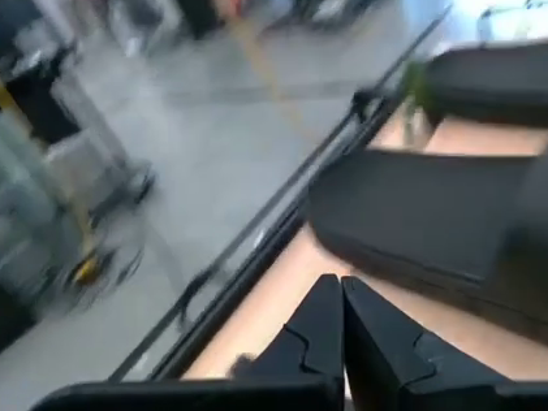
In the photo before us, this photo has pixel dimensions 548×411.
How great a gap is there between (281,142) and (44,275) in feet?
5.392

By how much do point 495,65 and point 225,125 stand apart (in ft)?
10.188

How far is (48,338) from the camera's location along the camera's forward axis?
81.54 inches

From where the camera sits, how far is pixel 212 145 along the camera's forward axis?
313.0 cm

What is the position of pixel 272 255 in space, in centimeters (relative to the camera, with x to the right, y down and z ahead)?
(-0.1, 6.2, 52.3)

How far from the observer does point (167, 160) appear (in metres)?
3.222

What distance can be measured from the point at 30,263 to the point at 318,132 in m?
1.963

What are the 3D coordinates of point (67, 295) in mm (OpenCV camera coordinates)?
(-1106, 487, 2315)

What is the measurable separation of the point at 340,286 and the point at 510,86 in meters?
0.272

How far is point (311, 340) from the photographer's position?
69 mm

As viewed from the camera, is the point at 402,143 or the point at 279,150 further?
the point at 279,150

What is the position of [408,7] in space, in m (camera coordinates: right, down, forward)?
(1.260, -1.860, 3.900)

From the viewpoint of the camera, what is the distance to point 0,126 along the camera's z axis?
2661 millimetres

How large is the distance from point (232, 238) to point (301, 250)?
1627 millimetres

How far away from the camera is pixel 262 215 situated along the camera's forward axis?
2.174 m

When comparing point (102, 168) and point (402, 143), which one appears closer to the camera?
point (402, 143)

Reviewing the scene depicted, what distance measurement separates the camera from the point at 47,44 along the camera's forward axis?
229.1cm

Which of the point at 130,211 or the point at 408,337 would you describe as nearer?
the point at 408,337

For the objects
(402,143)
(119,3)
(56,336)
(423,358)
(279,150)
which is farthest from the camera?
(119,3)

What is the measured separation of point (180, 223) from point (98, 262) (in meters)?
0.514

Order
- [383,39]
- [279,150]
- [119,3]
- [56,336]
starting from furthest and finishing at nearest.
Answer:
[119,3] > [383,39] > [279,150] > [56,336]

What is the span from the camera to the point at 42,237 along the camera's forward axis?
268.9 cm

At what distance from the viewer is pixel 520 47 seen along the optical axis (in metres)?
0.327
